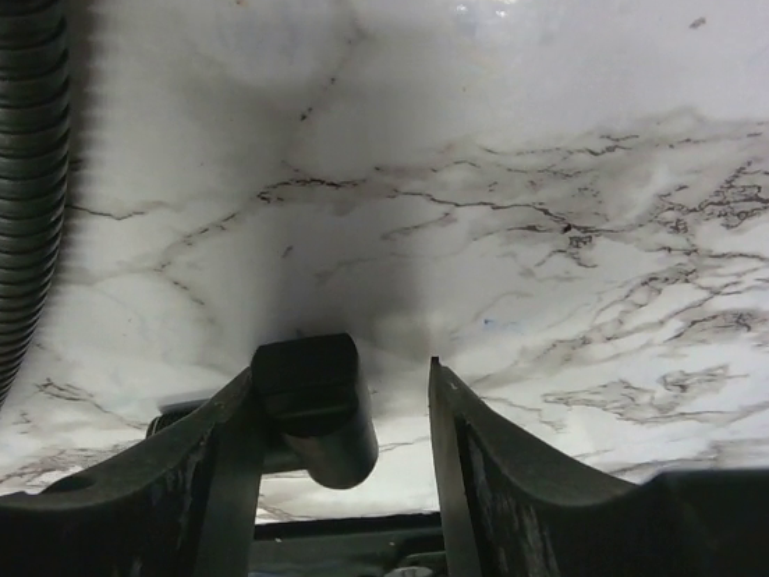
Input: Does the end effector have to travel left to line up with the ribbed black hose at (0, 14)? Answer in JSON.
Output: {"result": true}
